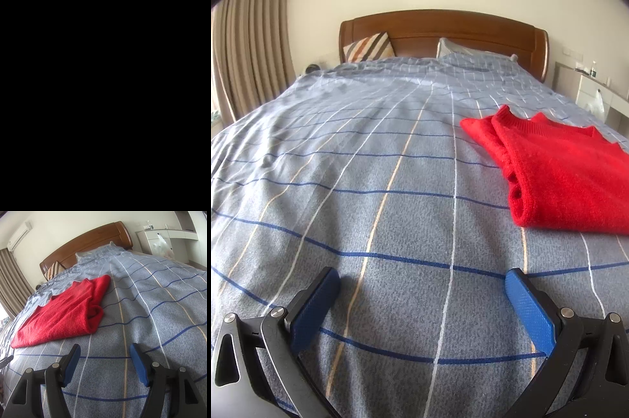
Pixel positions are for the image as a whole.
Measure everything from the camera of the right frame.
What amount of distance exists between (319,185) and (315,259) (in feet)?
0.24

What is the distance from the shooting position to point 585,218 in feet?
0.33

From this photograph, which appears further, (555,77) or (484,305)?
(555,77)

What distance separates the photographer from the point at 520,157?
0.14m

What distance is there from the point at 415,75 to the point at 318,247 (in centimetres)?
87.3

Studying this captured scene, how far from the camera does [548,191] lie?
0.368 feet

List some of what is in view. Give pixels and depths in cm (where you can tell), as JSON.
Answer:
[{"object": "grey checked bedspread", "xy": [359, 180], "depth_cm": 15.3}, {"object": "striped cushion", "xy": [367, 48], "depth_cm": 116.7}, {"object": "wooden headboard", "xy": [443, 32]}, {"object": "red knit sweater", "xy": [571, 174], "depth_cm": 12.4}]

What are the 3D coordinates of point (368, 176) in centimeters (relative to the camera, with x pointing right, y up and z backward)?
(-4.2, 2.7, -15.6)

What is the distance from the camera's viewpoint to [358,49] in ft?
3.82

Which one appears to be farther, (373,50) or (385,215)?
(373,50)

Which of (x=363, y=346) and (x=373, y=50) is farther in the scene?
(x=373, y=50)

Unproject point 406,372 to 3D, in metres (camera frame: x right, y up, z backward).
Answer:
(-0.006, -0.066, -0.060)

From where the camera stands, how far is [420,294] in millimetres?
87

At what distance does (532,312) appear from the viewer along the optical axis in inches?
2.54

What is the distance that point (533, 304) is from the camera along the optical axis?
0.214 feet

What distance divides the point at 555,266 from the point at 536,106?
0.46m

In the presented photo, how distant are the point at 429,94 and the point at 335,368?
1.524ft

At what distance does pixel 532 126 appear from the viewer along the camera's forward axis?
244 millimetres
